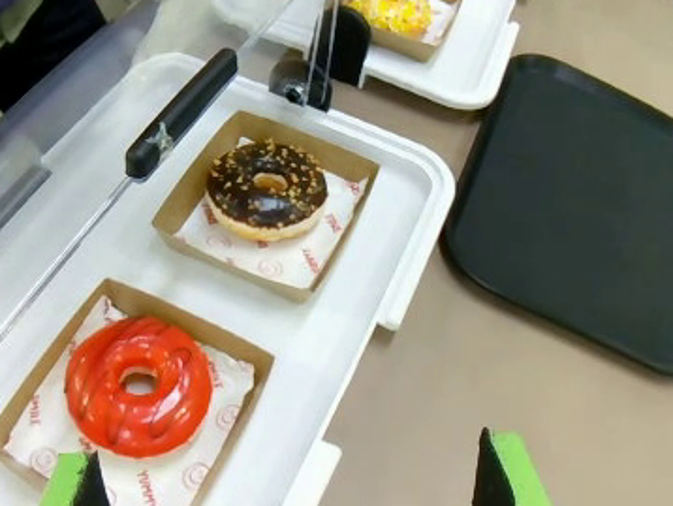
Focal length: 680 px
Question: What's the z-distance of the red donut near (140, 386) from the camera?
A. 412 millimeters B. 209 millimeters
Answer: A.

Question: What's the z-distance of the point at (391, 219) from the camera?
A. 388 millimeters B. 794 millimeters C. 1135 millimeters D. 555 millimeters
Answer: D.

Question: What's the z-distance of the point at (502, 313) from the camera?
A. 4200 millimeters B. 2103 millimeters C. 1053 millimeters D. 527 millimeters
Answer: D.

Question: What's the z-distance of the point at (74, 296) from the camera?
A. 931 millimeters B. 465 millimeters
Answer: B.

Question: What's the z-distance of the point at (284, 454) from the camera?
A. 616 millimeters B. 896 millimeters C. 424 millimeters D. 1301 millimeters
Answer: C.

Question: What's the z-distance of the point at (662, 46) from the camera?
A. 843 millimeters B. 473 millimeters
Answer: A.

